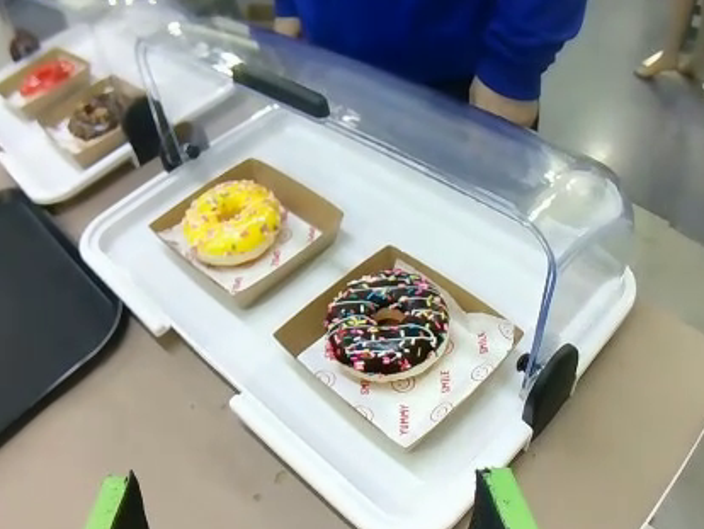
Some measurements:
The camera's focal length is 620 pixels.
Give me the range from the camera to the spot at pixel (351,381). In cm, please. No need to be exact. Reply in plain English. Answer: The distance from the camera to the spot at pixel (351,381) is 45 cm.
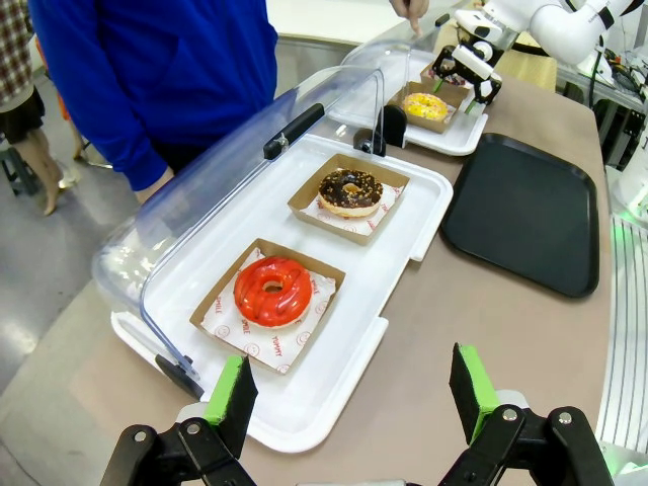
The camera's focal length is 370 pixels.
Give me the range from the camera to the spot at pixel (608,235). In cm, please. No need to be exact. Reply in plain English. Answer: The distance from the camera to the spot at pixel (608,235) is 50 cm.
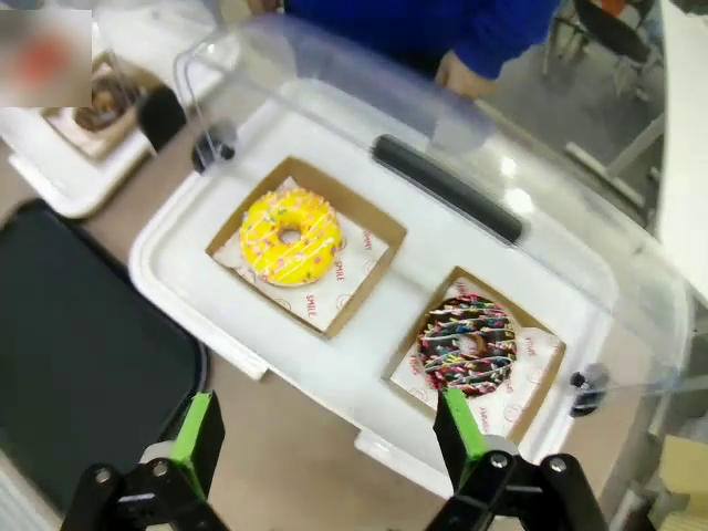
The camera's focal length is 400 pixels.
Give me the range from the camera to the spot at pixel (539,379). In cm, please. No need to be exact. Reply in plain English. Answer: The distance from the camera to the spot at pixel (539,379) is 35 cm.
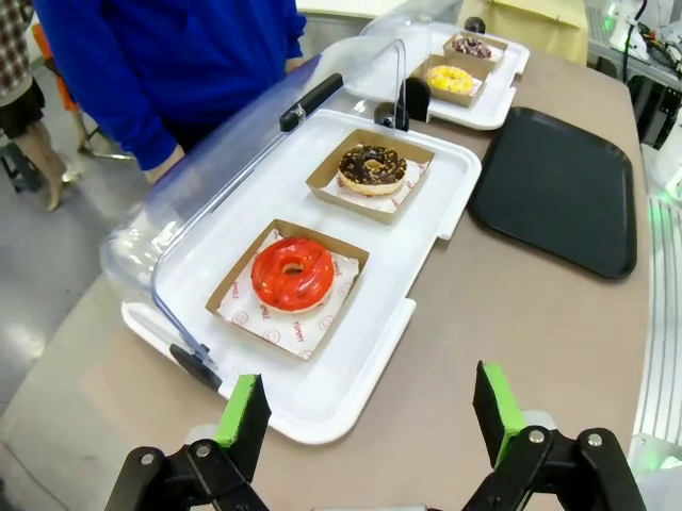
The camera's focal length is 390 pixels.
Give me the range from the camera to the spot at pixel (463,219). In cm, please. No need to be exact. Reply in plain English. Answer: The distance from the camera to the spot at pixel (463,219) is 49 cm.
